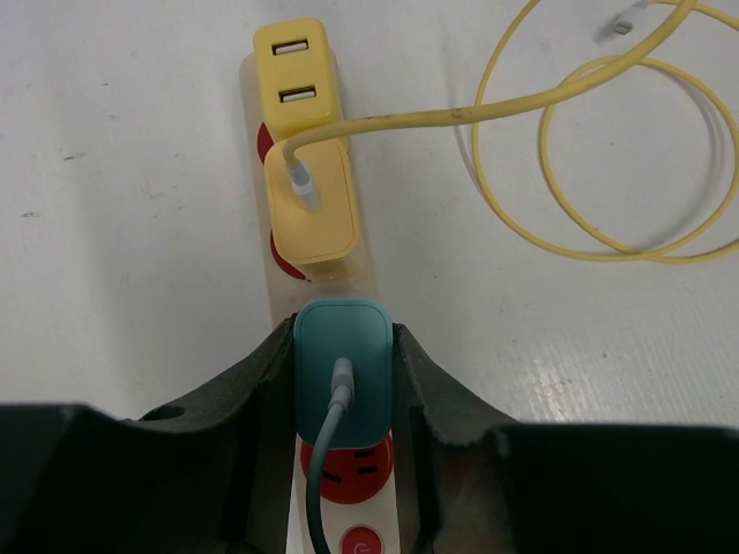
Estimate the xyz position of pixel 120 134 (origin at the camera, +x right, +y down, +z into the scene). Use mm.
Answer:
(-130, -77, 236)

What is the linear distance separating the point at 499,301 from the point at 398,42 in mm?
145

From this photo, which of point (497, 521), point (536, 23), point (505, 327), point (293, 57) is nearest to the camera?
point (497, 521)

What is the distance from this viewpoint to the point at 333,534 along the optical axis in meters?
0.175

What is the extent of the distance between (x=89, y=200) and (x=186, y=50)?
3.75 inches

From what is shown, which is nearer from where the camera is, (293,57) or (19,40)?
(293,57)

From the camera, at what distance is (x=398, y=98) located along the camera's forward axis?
9.14 inches

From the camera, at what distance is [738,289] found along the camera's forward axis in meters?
0.212

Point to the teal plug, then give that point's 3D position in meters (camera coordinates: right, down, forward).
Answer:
(342,369), at (-0.007, 0.024, 0.119)

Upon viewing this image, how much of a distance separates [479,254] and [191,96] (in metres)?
0.171

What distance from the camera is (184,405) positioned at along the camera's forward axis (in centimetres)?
8.0

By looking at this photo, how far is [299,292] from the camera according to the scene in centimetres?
18.9

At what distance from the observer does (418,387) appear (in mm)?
91

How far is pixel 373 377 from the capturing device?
0.410 ft

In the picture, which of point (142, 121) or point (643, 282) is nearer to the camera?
point (643, 282)

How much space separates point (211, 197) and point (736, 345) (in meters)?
0.261

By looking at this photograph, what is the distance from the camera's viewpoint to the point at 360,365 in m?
0.125

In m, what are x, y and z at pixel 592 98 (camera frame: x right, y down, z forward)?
(0.115, -0.092, 0.228)
